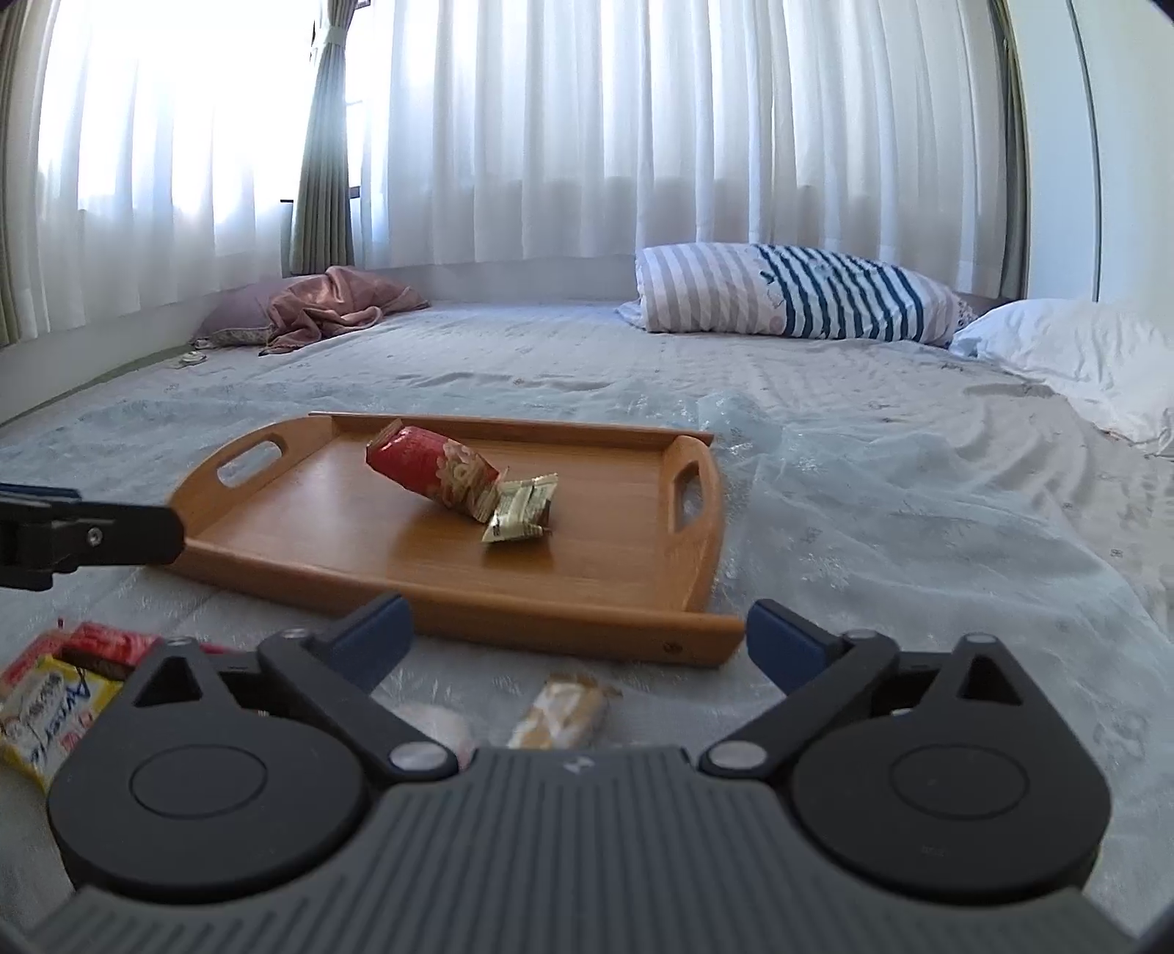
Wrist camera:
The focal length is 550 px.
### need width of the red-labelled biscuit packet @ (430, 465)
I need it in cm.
4cm

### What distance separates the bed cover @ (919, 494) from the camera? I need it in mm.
346mm

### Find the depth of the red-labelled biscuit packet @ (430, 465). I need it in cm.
33cm

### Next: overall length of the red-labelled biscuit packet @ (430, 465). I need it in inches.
3in

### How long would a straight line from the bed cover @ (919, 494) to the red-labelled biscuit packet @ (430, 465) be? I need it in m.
0.34m

